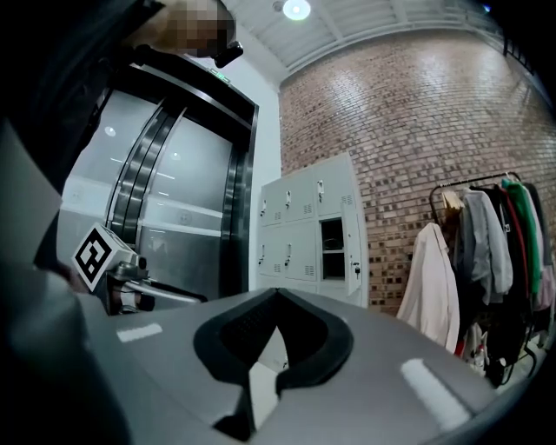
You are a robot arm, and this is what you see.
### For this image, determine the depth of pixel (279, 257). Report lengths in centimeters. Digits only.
106.0

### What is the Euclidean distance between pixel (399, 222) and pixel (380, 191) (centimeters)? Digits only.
31.8

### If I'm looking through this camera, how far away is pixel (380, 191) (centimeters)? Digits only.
98.7

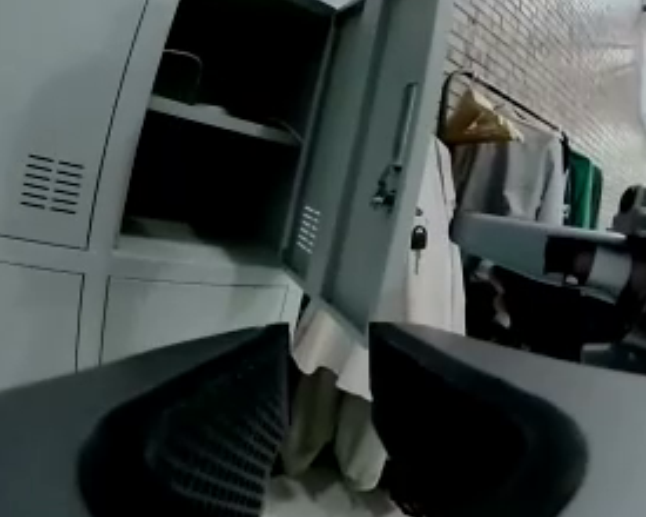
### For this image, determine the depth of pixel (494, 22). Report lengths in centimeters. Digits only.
125.9

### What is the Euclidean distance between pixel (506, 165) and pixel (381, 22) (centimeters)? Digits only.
84.8

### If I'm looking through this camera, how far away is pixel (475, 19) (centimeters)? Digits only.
118.9

